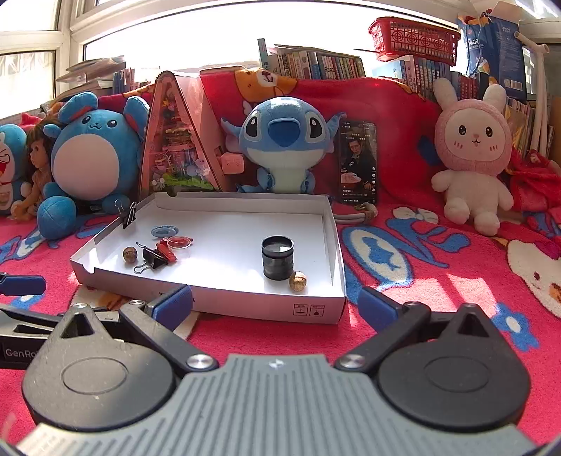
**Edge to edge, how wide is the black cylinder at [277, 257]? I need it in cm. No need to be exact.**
3 centimeters

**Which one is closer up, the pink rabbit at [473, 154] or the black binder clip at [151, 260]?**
the black binder clip

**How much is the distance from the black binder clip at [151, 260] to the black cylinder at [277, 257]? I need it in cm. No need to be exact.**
15 centimeters

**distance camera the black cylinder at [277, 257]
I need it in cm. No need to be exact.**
27 centimeters

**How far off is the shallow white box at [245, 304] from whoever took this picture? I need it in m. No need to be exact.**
0.22 meters

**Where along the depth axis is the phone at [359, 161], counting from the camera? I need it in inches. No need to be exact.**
18 inches

